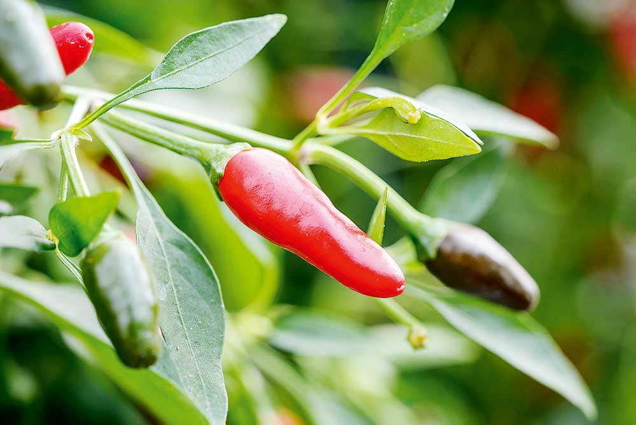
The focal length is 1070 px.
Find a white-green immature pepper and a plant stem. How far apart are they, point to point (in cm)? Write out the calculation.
White-green immature pepper: pixel (123, 297), depth ≈ 17.3 cm
Plant stem: pixel (275, 145), depth ≈ 22.6 cm
Difference across the image ≈ 3.6 cm
Depth difference = 22.6 - 17.3 = 5.3 cm
Straight-line distance = sqrt(difference across the image^2 + depth difference^2) = sqrt(3.6^2 + 5.3^2) = 6.4 cm
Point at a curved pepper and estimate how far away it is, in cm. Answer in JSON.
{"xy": [305, 222], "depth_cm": 19.9}
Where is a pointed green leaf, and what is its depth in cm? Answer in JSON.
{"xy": [206, 58], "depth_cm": 20.7}
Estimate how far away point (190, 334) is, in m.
0.195
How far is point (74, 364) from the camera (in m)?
0.298
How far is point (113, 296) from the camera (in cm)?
17.3
